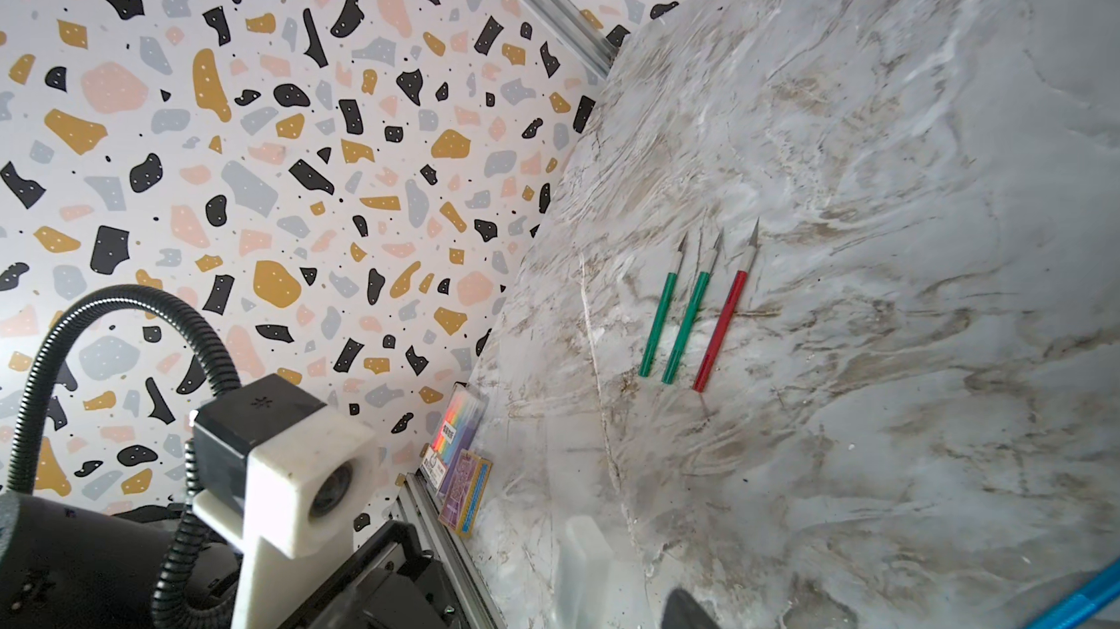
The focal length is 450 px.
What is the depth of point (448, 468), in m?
0.612
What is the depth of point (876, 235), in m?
0.281
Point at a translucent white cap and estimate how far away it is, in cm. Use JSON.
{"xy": [582, 577], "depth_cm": 9.4}
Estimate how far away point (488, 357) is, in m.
0.678
